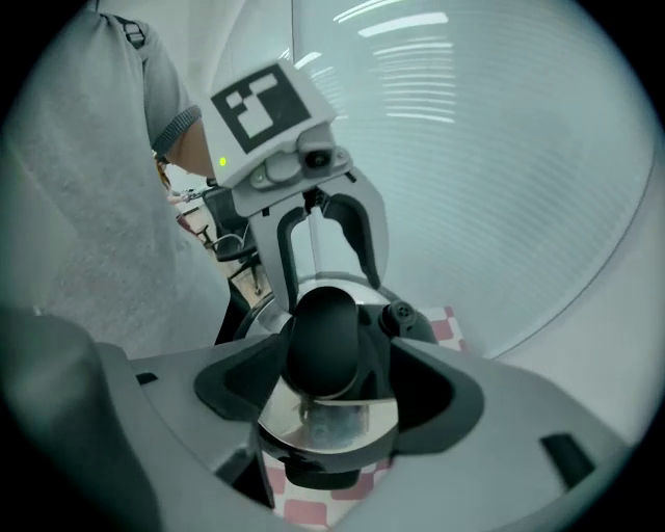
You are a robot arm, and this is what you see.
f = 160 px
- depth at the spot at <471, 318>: 0.402 m.
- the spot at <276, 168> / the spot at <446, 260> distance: 0.485 m.
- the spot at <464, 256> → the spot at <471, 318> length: 0.227 m.
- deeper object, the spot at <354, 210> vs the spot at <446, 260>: The spot at <446, 260>.
